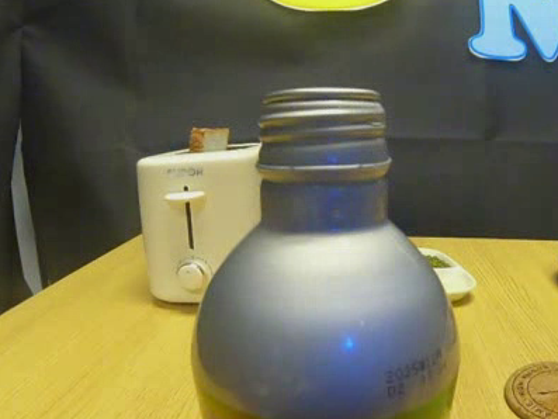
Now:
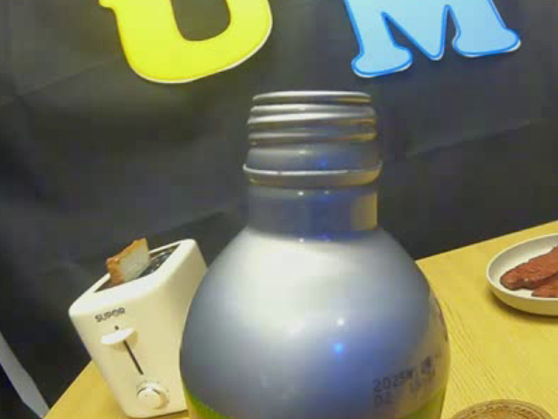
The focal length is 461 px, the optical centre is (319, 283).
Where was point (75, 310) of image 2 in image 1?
[145, 161]
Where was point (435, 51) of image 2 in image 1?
[549, 53]
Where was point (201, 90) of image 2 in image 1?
[317, 22]
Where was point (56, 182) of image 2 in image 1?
[144, 73]
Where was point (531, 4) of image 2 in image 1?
out of view
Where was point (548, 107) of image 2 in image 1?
out of view
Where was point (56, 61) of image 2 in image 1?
out of view
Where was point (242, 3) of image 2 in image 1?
out of view
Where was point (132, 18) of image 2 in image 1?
out of view
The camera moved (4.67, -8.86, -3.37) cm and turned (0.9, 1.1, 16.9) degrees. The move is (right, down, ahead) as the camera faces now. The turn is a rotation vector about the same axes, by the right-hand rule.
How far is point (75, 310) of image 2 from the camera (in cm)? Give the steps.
Match in image 1: (145, 161)
Lens distortion: too large to triangulate
Estimated depth ≈ 39.4 cm
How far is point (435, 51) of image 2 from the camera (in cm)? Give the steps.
Match in image 1: (549, 53)
Lens distortion: too large to triangulate
Estimated depth ≈ 67.9 cm
